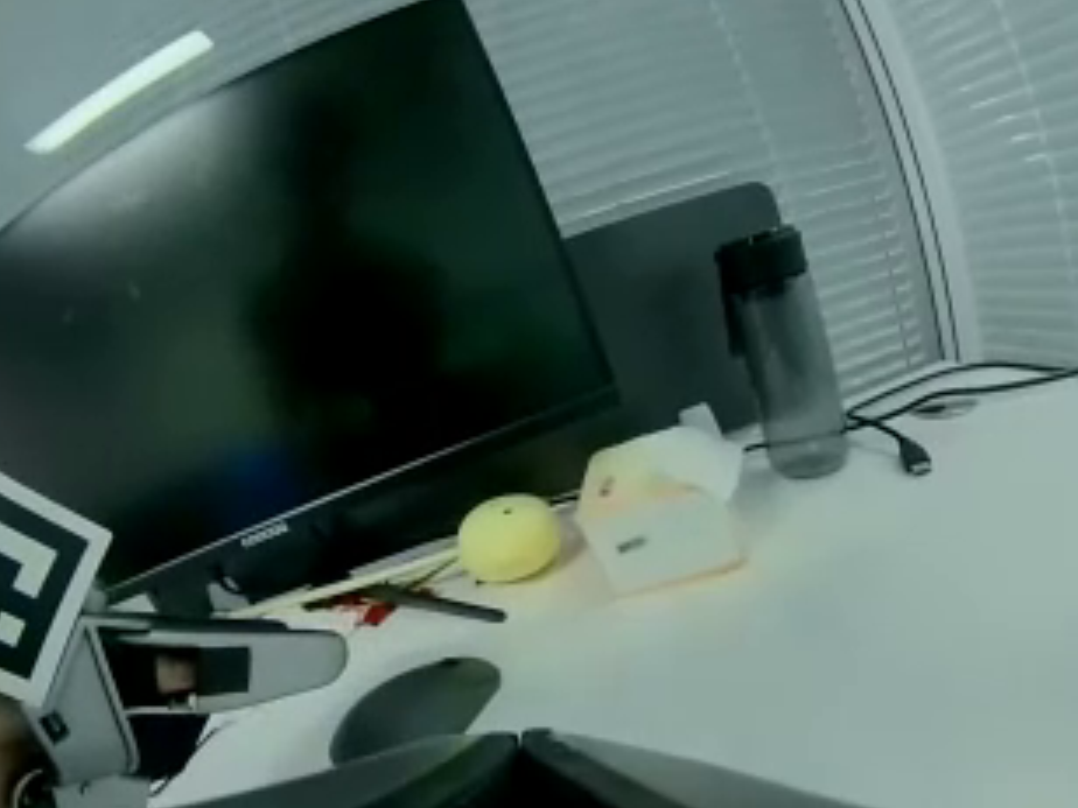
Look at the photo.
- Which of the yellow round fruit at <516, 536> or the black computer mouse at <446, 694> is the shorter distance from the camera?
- The black computer mouse, it seems.
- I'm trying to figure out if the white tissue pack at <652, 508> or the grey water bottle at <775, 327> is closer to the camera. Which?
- The white tissue pack is the nearer one.
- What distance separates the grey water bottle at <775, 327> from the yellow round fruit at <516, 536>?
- ~25.8 centimeters
